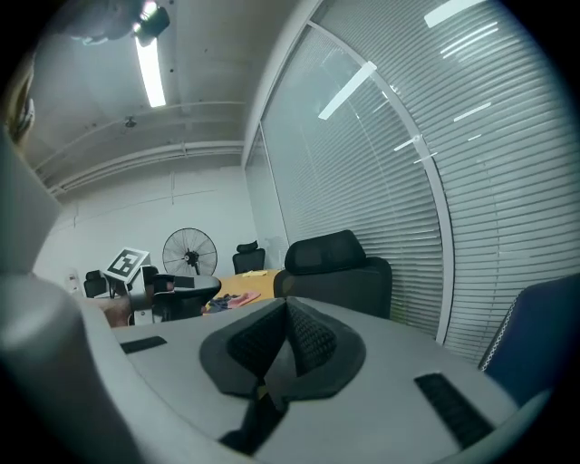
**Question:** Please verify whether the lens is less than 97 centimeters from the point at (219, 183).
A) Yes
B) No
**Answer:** B)

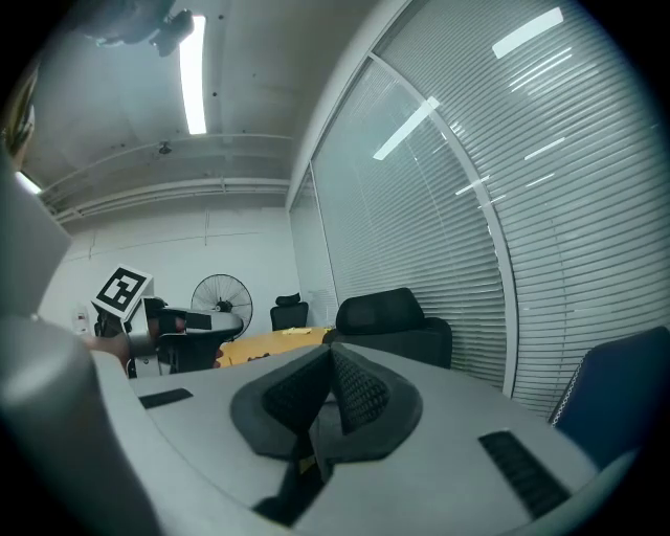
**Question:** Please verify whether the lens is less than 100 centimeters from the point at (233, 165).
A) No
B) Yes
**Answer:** A)

